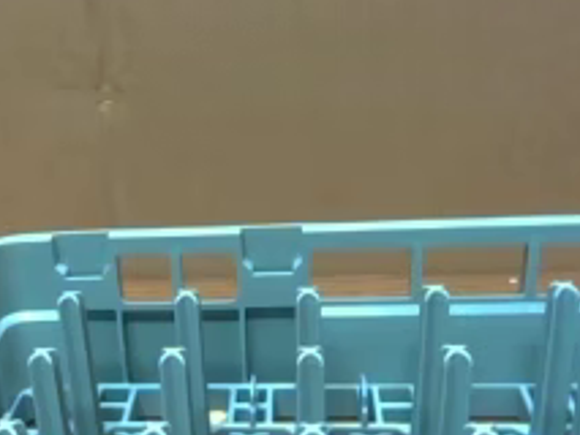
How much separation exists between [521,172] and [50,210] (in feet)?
1.035

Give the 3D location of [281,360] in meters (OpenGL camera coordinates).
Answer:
(-0.005, -0.072, -0.447)

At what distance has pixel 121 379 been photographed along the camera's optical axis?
438 mm

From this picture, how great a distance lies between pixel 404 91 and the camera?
0.590 meters

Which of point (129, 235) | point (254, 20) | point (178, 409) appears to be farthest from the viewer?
point (254, 20)

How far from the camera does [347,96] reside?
591mm

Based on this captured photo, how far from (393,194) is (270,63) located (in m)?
0.119

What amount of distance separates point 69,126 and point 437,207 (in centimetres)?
25.2

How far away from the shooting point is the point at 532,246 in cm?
43.5

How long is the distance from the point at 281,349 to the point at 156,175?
207mm

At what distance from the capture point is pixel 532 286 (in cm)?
44.5

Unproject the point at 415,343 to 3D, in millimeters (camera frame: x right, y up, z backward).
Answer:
(58, -61, -437)

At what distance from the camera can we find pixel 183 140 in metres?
0.600

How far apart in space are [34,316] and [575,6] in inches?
14.55

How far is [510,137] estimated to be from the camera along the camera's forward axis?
600 millimetres

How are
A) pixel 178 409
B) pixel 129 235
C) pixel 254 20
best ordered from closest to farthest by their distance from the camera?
pixel 178 409 < pixel 129 235 < pixel 254 20

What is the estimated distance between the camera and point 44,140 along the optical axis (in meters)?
0.600

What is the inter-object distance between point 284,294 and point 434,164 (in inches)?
8.03

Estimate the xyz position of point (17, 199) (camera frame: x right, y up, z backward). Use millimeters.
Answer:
(-194, 13, -613)

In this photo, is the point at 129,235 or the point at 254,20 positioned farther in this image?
the point at 254,20

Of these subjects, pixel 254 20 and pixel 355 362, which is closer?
pixel 355 362

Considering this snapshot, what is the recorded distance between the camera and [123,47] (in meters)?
0.581
